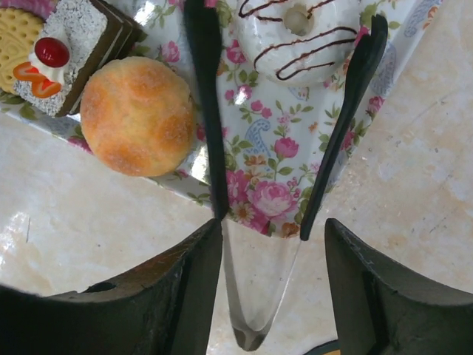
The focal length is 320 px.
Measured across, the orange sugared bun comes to 0.059 m.
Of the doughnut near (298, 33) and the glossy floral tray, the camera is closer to the doughnut.
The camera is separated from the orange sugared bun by 0.168 m.
